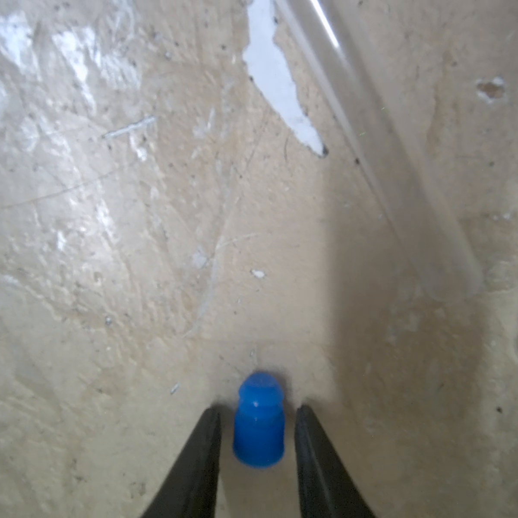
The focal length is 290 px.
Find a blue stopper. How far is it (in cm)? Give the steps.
Location: (260, 414)
Edges: (234, 419), (284, 420)
Apparent span = √((284 - 234)² + (420 - 419)²) = 50 px
Physical span ≈ 1.5 cm
Distance from the camera = focal length · physical span / apparent span = 290 · 1.5 / 50 = 8.7 cm
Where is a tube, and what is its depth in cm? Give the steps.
Location: (358, 87)
Edges: (357, 156), (411, 128)
Apparent span = √((411 - 357)² + (156 - 128)²) = 61 px
Physical span ≈ 1.8 cm
Distance from the camera = focal length · physical span / apparent span = 290 · 1.8 / 61 = 8.6 cm
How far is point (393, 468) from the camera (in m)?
0.109
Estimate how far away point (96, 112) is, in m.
0.076
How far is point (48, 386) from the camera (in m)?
0.089
